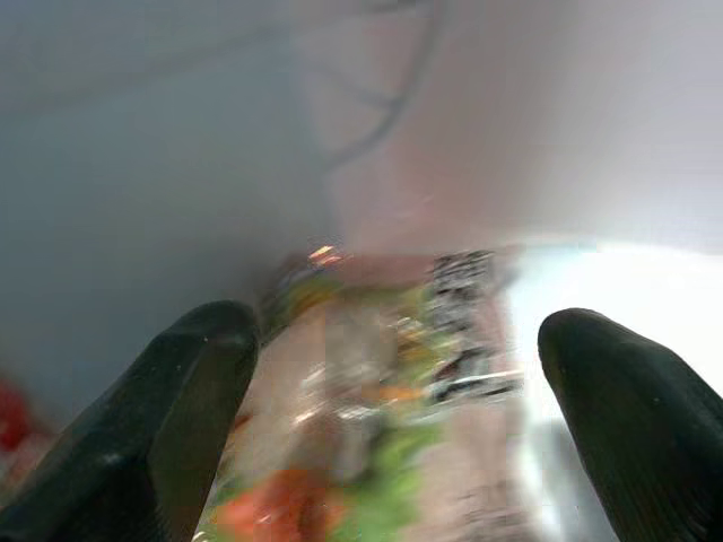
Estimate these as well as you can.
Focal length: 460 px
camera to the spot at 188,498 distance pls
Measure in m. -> 0.070m
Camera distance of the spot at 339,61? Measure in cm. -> 24.0cm
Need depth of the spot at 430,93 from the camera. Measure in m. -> 0.244m
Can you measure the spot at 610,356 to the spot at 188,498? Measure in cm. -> 7.1cm
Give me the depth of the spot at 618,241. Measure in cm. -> 21.5cm
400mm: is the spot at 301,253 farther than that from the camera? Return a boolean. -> False
